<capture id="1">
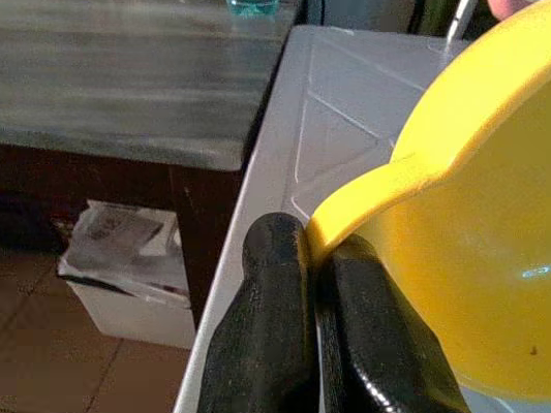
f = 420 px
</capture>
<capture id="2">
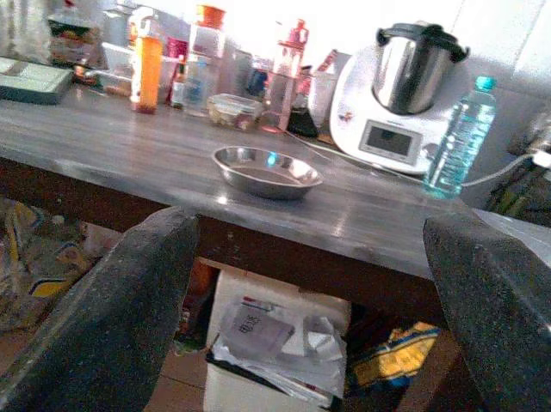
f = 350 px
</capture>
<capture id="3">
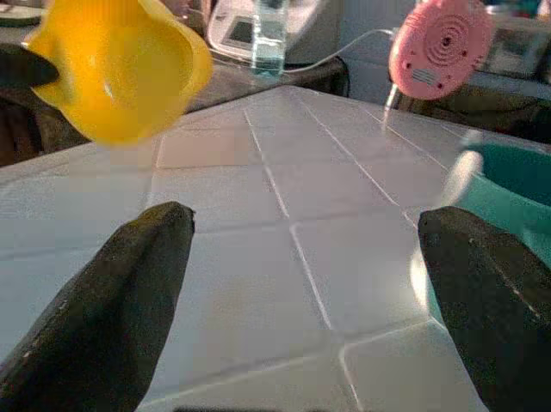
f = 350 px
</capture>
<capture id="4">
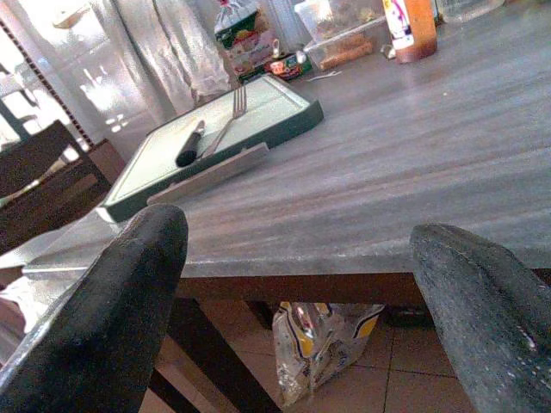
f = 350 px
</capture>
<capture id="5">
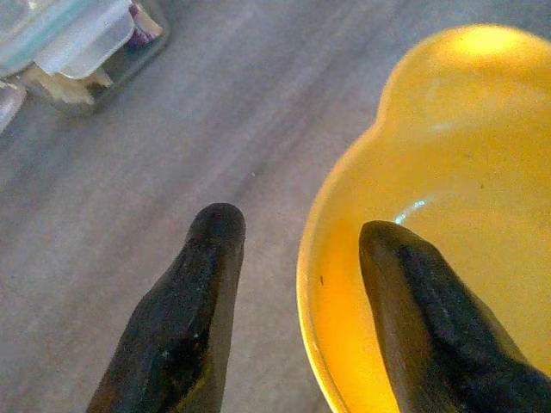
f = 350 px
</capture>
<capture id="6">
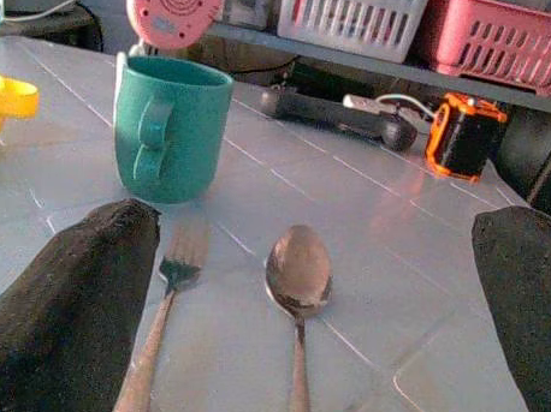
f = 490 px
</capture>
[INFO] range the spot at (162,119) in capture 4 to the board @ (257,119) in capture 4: 64.9 centimeters
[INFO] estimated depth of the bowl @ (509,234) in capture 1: 13.6 centimeters
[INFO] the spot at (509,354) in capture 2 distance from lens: 6.4 centimeters
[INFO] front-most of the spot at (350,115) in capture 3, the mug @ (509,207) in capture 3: the mug @ (509,207) in capture 3
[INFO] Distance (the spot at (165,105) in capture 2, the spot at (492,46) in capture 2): 86.7 centimeters
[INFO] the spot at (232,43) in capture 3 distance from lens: 81.0 centimeters
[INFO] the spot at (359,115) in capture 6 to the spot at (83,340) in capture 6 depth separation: 53.5 centimeters
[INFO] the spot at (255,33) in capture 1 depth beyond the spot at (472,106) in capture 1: 41.7 centimeters
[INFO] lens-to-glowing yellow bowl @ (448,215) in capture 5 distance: 13.5 centimeters
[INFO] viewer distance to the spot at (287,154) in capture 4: 35.3 centimeters
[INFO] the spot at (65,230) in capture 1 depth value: 109.1 centimeters
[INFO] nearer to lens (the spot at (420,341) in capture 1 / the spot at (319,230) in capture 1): the spot at (420,341) in capture 1
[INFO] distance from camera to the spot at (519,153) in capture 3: 19.0 centimeters
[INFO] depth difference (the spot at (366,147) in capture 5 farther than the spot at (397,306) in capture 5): 3.4 centimeters
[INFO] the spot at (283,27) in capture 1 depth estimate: 51.0 centimeters
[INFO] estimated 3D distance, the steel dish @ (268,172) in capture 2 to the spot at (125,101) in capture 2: 47.1 centimeters
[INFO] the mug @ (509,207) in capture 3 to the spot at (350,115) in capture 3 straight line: 43.3 centimeters
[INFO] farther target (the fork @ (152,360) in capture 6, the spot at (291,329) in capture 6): the spot at (291,329) in capture 6
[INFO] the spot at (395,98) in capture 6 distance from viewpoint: 74.2 centimeters
